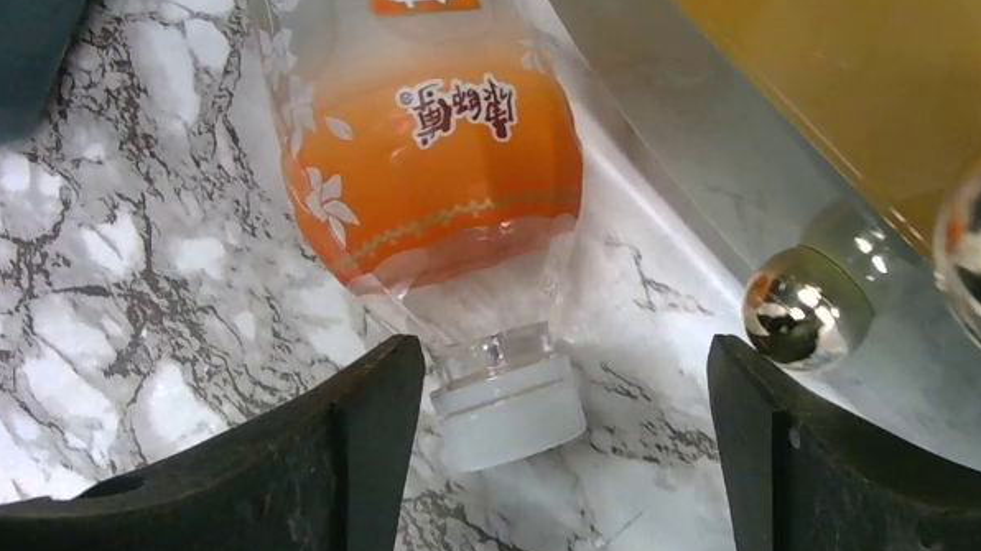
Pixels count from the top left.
1. Moving the orange bottle horizontally to reach the marble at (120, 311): right or left?
left
2. Compared with the marble, is the orange bottle closer to the camera or farther from it?
closer
